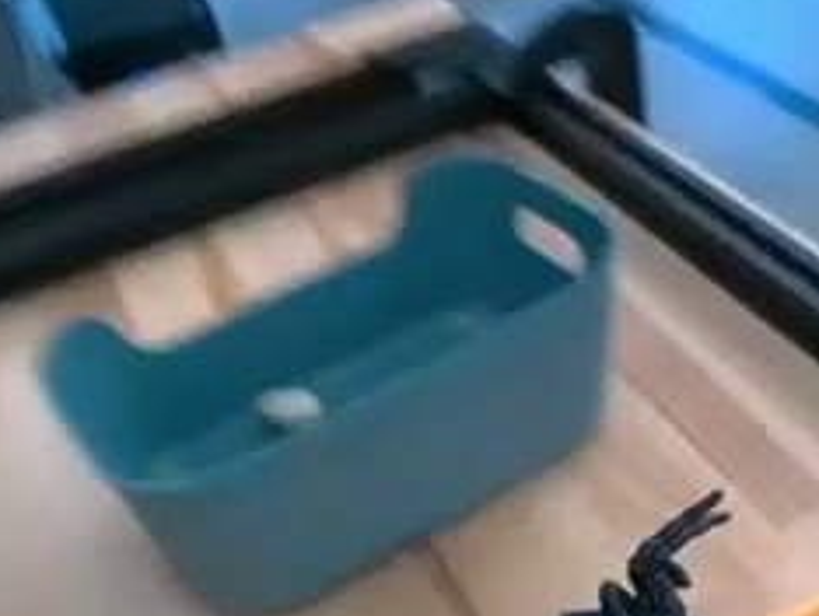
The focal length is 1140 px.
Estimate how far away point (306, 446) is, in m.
0.270
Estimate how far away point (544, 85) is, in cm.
49.2
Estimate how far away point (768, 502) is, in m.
0.315
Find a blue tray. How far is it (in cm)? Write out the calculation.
Pixel: (243, 491)
Opposite edges: (120, 492), (608, 278)
Size in the image = sqrt((608 - 120)^2 + (492 - 278)^2) = 533 px
Physical size: about 13.4 cm
Depth = focal length * physical size / size in the image = 1140 * 13.4 / 533 = 28.7 cm
